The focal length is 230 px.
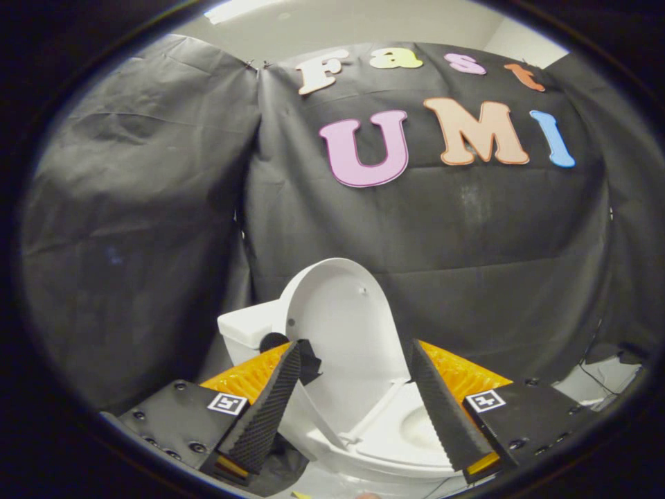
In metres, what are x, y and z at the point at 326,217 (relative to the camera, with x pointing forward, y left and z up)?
(0.770, 0.022, 0.126)

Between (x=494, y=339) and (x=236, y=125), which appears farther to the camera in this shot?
(x=236, y=125)

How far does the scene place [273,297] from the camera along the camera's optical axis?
757 millimetres

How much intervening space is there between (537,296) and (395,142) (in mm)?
807

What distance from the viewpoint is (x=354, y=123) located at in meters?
0.713

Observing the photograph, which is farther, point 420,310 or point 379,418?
point 420,310

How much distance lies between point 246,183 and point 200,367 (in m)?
0.742

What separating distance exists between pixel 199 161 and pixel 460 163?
0.824 metres

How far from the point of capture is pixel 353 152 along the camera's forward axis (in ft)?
2.387

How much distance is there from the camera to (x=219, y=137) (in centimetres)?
63.7

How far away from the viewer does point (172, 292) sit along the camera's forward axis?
46.3 cm

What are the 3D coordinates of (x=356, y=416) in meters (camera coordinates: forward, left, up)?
(0.325, -0.033, -0.374)

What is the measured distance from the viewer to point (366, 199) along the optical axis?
73.1 cm

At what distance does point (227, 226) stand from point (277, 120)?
1.878 ft

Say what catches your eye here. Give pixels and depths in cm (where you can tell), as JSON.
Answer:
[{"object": "toilet", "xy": [298, 430]}, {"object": "seat", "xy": [396, 454]}, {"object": "boxy white tank", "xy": [246, 326], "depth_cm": 29.8}, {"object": "thin dark cable", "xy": [598, 382]}]

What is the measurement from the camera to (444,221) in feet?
2.148

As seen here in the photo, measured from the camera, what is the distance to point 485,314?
602 mm
